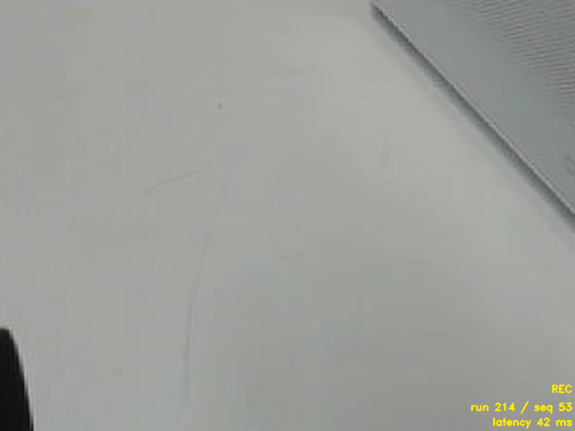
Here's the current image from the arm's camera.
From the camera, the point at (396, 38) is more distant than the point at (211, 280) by 96 millimeters.
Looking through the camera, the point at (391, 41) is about 528 millimeters away.
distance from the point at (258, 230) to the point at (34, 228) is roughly 105 millimeters
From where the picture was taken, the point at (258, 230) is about 449 millimeters away.
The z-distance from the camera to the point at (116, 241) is 447 millimeters.
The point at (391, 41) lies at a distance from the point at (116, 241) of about 197 millimeters.
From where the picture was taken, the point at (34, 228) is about 454 millimeters away.
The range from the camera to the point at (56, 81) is 514 millimeters.
